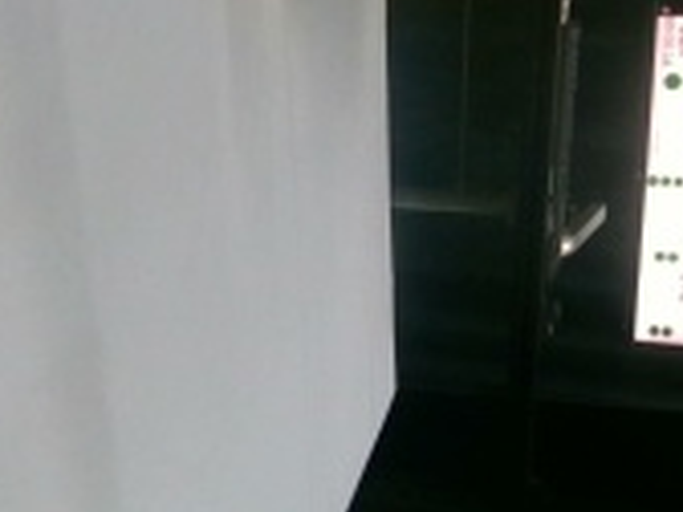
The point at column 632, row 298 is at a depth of 164.1 centimeters.
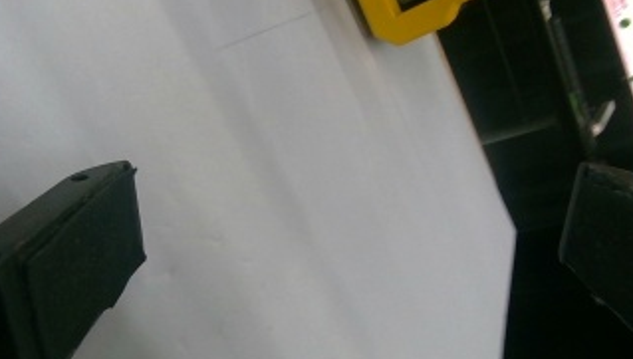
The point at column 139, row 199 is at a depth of 11.7 centimeters.
